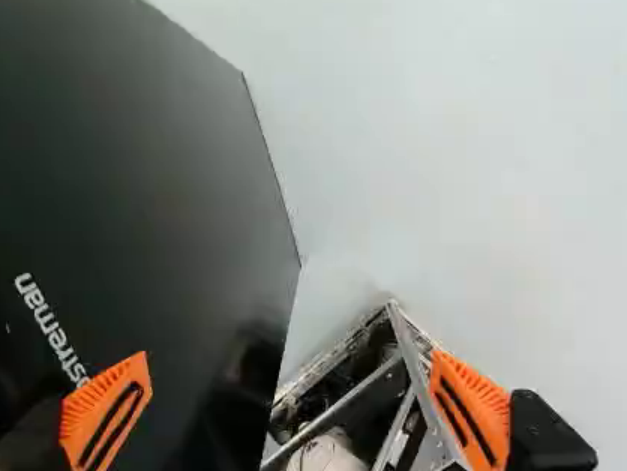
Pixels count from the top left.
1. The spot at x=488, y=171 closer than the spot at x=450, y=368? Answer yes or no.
No.
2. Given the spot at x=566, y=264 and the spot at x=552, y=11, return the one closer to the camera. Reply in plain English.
Looking at the spot at x=566, y=264 and the spot at x=552, y=11, what sits nearer the lens is the spot at x=552, y=11.
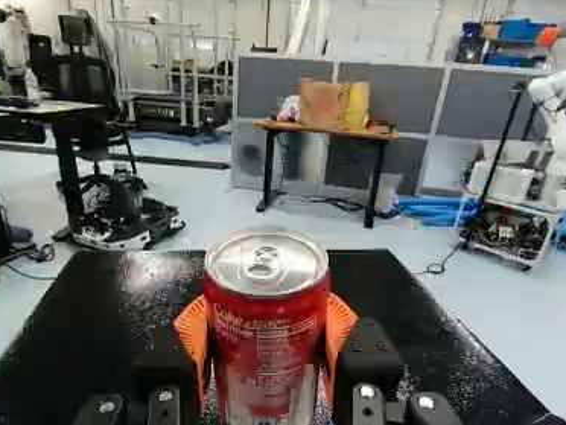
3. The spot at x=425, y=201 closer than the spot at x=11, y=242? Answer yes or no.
No.
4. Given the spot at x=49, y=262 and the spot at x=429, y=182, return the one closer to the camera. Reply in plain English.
Looking at the spot at x=49, y=262 and the spot at x=429, y=182, what sits nearer the lens is the spot at x=49, y=262.
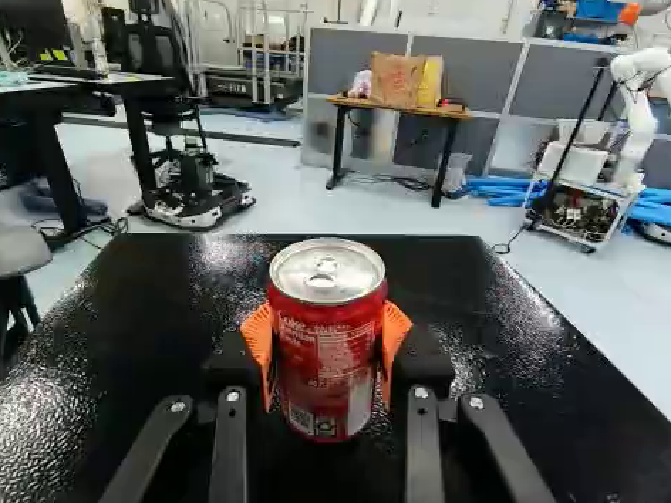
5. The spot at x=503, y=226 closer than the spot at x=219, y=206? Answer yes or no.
No.
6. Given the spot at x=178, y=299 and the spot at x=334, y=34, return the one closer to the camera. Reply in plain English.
Looking at the spot at x=178, y=299 and the spot at x=334, y=34, what sits nearer the lens is the spot at x=178, y=299.
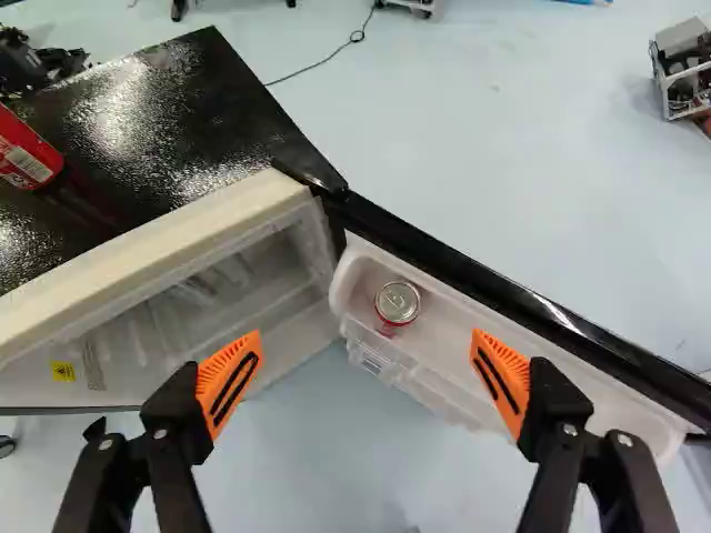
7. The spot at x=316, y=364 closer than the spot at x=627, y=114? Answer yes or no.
Yes.
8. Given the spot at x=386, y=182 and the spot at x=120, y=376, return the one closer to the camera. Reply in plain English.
Looking at the spot at x=386, y=182 and the spot at x=120, y=376, what sits nearer the lens is the spot at x=120, y=376.
